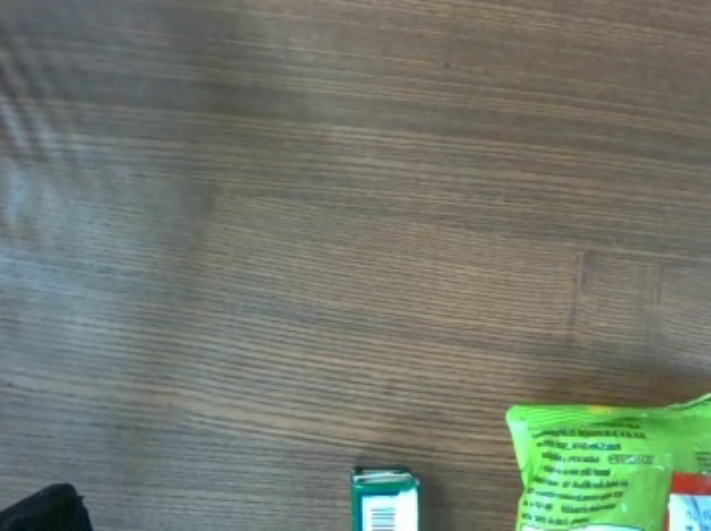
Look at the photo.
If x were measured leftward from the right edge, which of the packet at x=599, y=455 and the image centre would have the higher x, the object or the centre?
the centre
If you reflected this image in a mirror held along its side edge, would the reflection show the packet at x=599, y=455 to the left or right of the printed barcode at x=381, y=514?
left
